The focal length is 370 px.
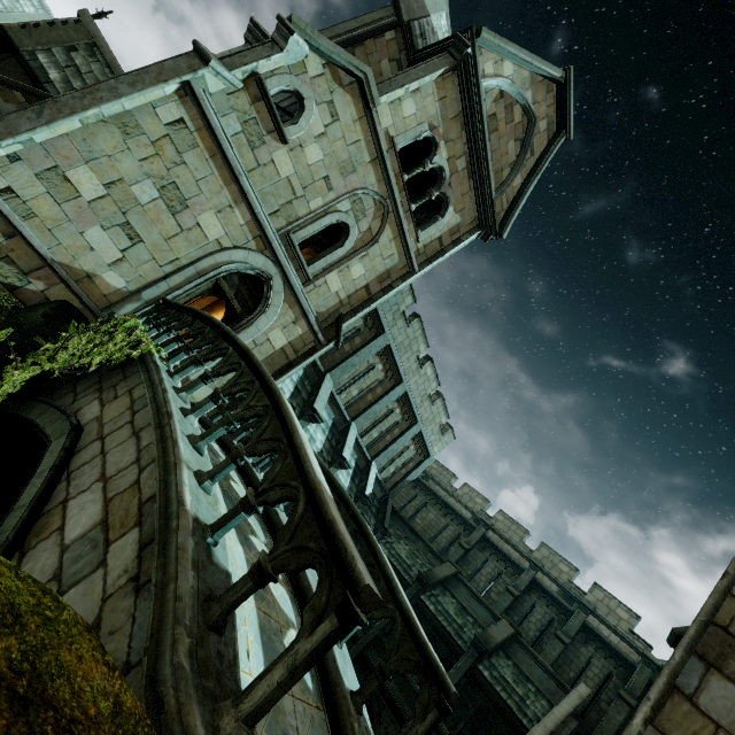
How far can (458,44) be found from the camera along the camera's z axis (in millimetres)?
11398

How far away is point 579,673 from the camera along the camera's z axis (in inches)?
686

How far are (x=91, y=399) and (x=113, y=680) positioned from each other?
5.81m

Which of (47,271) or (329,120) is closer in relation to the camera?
(47,271)

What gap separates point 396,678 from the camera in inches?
623

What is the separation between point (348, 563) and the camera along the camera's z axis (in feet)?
8.19

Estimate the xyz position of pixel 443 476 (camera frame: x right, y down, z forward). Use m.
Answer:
(5.65, 8.02, 27.17)

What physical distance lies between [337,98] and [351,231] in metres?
3.51

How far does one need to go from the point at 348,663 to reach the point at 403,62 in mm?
17240

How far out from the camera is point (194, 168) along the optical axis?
8680 mm

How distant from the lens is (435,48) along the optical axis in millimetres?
12250

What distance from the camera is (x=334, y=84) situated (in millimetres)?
9969

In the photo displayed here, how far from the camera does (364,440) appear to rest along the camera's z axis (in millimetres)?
19266

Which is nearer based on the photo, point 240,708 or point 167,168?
point 240,708

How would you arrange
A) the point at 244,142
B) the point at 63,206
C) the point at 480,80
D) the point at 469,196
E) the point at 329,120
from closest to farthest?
the point at 63,206, the point at 244,142, the point at 329,120, the point at 480,80, the point at 469,196

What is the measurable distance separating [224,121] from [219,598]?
33.1 feet

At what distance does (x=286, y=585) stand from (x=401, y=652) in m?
1.84

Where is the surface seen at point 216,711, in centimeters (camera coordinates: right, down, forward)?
(-87, 198, 211)

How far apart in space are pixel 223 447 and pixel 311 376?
739cm

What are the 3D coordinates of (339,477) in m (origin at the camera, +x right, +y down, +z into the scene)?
(-1.33, 5.18, 17.36)

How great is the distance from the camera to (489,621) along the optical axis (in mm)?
17203

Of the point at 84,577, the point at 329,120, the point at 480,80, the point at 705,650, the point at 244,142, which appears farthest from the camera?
the point at 480,80

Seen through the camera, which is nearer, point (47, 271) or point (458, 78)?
point (47, 271)
